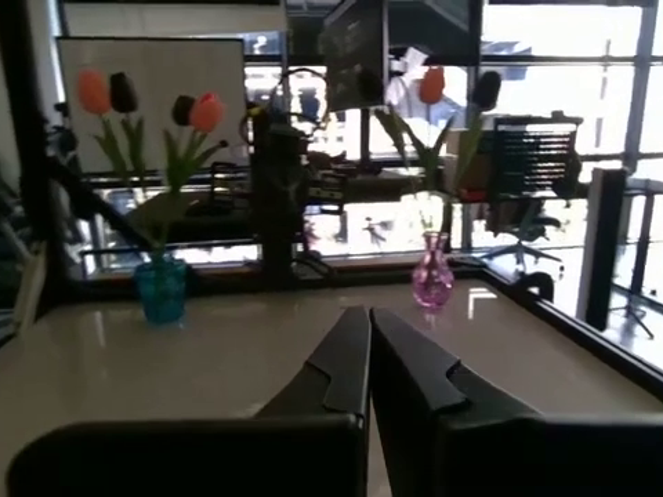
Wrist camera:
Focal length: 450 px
Input: Where along the depth axis is pixel 618,72, counting from the camera? A rough figure will do. Say it as you would aloud.
Output: three hundred seventy centimetres
Input: Depth reading at pixel 508,337? A rough figure will do. Say it as you would aloud.
Output: fifty-eight centimetres
Input: whether pixel 68,32 is farther from the viewer than pixel 626,113
Return a boolean.
Output: false
Input: I want to know how far pixel 247,173 is from the camera. A rough figure will do. Say it as you would aloud.
Output: sixty-five centimetres
Input: From where this photo was taken, how far away is pixel 533,221? A rough figure will do. Say it as you would aloud.
Output: three hundred forty-five centimetres
Input: How far is pixel 235,32 from where the picture was taken? A rough figure will do. Say it as you would aloud.
Output: three hundred thirty-four centimetres
Input: What distance is there between pixel 533,221 and pixel 235,32? A rough figure will do. Say it as you would aloud.
Output: two hundred sixty-nine centimetres
Input: What is the true 3D distance from pixel 247,173 to pixel 68,32? A rough figure will do. Say it as you would aloud.
Output: three hundred thirty-seven centimetres
